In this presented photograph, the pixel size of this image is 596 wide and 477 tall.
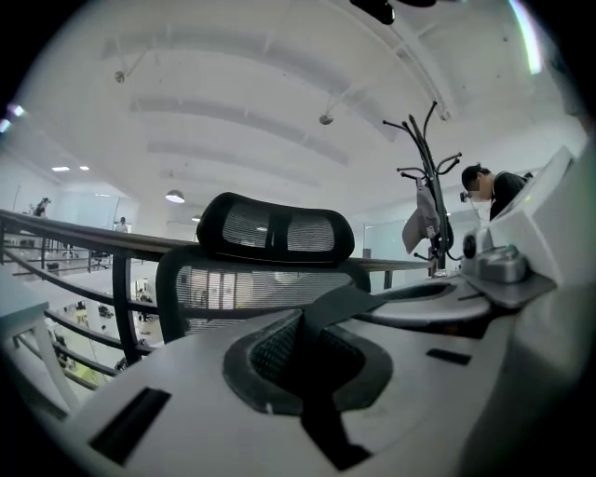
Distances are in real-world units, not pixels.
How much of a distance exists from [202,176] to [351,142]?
14.292 feet

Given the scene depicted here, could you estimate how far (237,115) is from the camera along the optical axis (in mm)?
2126

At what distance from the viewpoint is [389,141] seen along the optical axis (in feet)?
7.492

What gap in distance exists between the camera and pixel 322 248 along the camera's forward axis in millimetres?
347

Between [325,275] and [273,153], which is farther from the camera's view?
[273,153]

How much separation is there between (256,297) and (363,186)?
11.406 ft

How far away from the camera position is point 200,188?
13.502 feet

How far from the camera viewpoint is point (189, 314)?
8.90 inches

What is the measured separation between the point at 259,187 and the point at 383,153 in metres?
3.715

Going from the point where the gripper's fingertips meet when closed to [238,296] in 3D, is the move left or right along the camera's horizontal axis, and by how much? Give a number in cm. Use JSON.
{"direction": "left", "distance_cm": 13.9}

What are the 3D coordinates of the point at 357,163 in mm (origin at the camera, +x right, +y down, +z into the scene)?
(1444, -1893, 3139)

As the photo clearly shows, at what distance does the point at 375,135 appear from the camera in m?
2.332

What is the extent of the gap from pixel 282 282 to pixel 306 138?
11.010ft

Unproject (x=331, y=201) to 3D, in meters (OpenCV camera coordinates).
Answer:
(0.919, -1.084, 3.982)

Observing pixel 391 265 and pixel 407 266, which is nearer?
pixel 391 265

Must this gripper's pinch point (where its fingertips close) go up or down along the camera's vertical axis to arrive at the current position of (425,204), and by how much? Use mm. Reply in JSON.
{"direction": "up", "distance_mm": 169}

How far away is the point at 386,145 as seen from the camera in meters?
2.439

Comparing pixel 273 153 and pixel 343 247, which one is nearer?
pixel 343 247

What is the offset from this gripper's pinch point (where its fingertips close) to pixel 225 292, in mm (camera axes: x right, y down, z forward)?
(-165, 60, 158)

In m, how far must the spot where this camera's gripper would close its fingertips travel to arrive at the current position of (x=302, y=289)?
0.230

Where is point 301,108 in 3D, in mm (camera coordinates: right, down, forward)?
(29, -2391, 2026)

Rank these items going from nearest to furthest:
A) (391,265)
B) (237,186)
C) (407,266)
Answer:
(391,265) < (407,266) < (237,186)

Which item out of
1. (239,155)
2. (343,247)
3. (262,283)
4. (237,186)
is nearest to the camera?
(262,283)

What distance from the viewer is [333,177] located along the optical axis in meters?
3.852

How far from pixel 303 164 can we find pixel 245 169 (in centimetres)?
165.2

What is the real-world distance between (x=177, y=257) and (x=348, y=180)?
3865 millimetres

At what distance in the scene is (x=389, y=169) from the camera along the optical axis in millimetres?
2448
